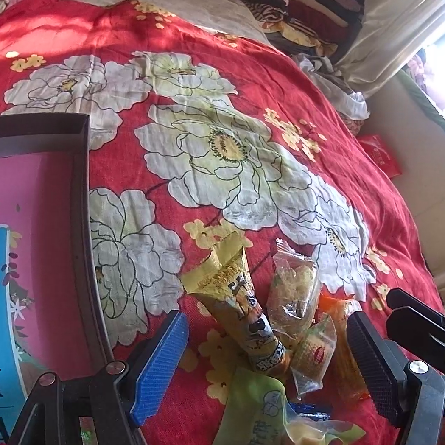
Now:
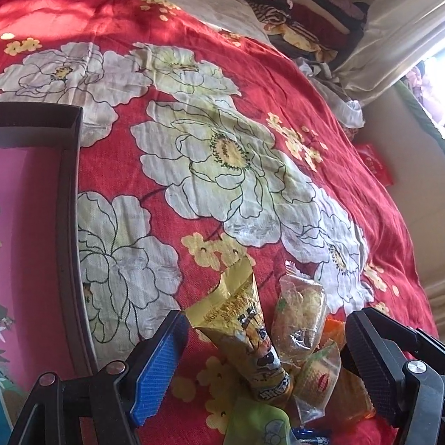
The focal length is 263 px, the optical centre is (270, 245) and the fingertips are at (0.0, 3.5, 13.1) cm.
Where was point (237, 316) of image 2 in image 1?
[227, 283]
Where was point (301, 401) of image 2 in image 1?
[298, 373]
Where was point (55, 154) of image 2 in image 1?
[67, 157]
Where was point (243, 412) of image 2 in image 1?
[242, 382]
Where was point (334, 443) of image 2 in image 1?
[333, 418]
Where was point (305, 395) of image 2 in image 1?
[302, 367]
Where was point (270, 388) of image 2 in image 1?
[265, 357]
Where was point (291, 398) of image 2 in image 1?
[288, 370]
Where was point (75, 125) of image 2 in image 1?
[83, 131]
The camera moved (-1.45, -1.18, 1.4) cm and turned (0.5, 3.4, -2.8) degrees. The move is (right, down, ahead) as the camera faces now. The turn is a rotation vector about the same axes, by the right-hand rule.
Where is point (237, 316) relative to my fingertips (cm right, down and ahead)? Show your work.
Same point in image 1: (227, 283)
Lens distortion: small
Corrected for the turn = (227, 283) rotated by (-0.5, -3.4, 2.8) degrees = (209, 283)
Parallax in y = 283 − 316 = -33 px
Pixels from centre = 283 − 245 = 38 px
Depth = (focal length × move down − pixels from centre × move ahead) / parallax = (263 × (-1.18) − 38 × 1.4) / (-33) = (-310.34 − 53.2) / (-33) = -363.54 / (-33) = 11.0 cm
Right of the camera = (x − centre x) × depth / focal length = (237 − 270) × 11.0 / 263 = -1.4 cm
Down from the camera = (y − centre y) × depth / focal length = (316 − 245) × 11.0 / 263 = 3.0 cm
From the fingertips = (right, down, depth) − fingertips = (-1.4, 3.0, 11.0) − (0.0, 3.5, 13.1) = (-1.4, -0.5, -2.1) cm
Would the fingertips close on that exact spot? yes
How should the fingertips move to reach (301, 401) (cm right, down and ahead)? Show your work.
Same point in image 1: (298, 373)
Lens distortion: too large to triangulate
Depth ≈ 14.2 cm
Right of the camera ≈ 2.0 cm
Down from the camera ≈ 9.7 cm
From the fingertips = (right, down, depth) − fingertips = (2.0, 9.7, 14.2) − (0.0, 3.5, 13.1) = (2.0, 6.2, 1.1) cm
Would the fingertips close on that exact spot? no
